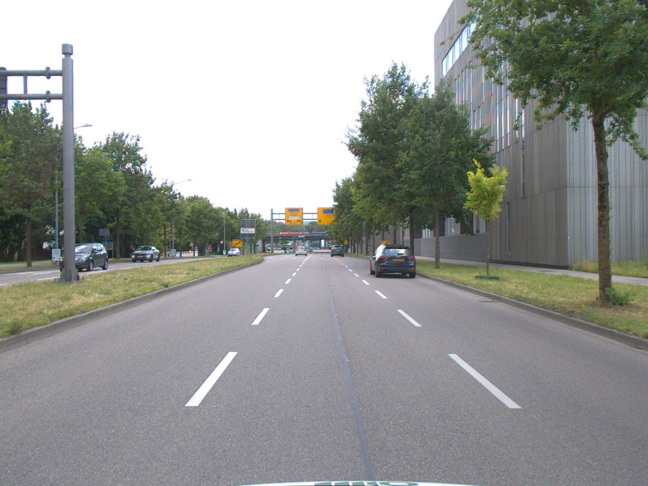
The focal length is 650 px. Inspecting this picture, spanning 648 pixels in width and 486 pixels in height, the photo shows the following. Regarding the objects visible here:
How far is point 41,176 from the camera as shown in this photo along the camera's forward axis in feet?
143

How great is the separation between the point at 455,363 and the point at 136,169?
202ft

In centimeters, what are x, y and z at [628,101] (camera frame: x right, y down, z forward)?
(646, -285, 1376)

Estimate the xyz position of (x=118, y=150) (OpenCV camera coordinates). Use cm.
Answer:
(-1975, -848, 6309)

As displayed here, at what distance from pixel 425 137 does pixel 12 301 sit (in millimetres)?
24769

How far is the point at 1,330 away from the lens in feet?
30.0

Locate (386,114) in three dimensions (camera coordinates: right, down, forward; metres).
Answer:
(4.06, -7.95, 42.22)

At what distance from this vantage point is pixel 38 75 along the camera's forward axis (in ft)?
66.6

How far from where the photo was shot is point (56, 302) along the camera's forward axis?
43.3 feet

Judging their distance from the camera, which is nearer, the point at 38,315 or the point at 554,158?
the point at 38,315

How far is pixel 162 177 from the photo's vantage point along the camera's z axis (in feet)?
252

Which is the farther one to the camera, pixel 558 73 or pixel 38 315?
pixel 558 73

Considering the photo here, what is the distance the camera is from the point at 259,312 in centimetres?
1395

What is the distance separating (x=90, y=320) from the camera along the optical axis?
1197 centimetres

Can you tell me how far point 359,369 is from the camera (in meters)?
7.76

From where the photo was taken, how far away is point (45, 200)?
45.2m

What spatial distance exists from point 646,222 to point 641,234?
0.65m

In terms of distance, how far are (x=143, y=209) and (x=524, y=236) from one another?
45.4 meters

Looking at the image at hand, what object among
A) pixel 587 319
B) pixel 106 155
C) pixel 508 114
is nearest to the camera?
pixel 587 319

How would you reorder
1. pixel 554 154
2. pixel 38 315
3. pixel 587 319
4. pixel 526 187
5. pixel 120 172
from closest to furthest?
pixel 38 315
pixel 587 319
pixel 554 154
pixel 526 187
pixel 120 172

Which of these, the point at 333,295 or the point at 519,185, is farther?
the point at 519,185

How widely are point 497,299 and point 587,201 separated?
63.3 feet

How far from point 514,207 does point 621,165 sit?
9760 mm
